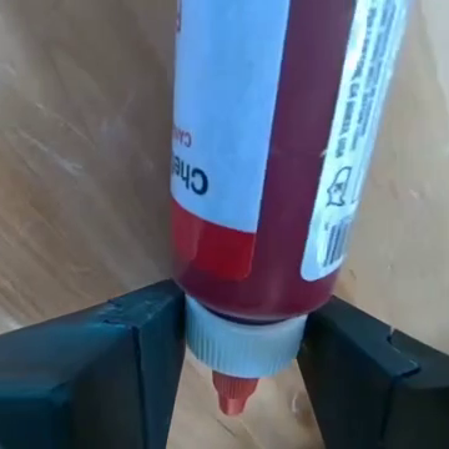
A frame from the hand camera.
Robot, is the red-capped bottle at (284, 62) under 0.034 metres from your finger tips? Return JSON. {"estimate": false}
